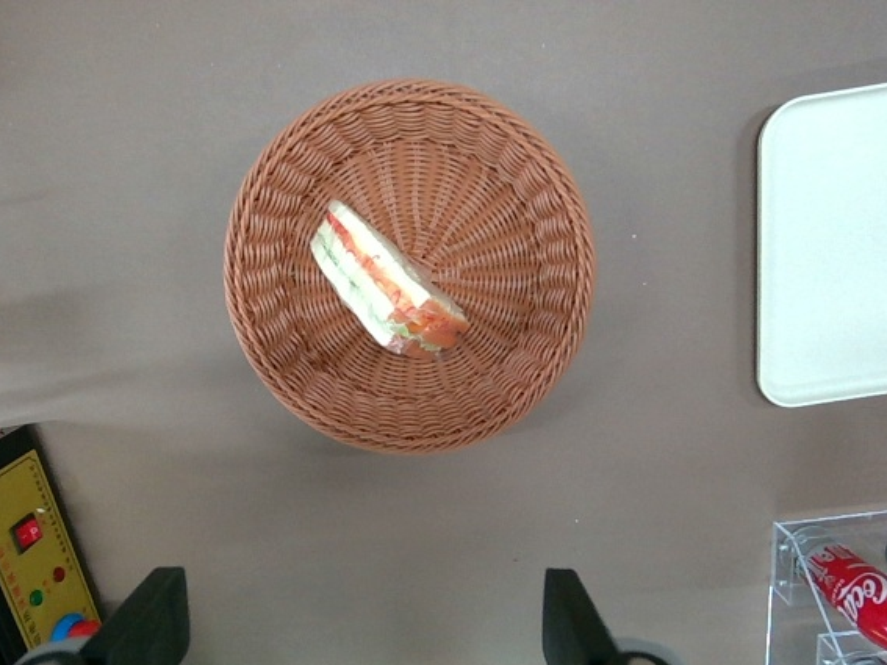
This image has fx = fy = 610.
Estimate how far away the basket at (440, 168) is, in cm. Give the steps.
Physical size ≈ 28.8 cm
Edges: (409, 80), (409, 452)
Size in pixels = 452 - 80 = 372 px
Distance = focal length × physical size / size in pixels = 610 × 28.8 / 372 = 47.2 cm
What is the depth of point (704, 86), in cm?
49.0
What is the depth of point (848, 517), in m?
0.60
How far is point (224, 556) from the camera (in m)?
0.61
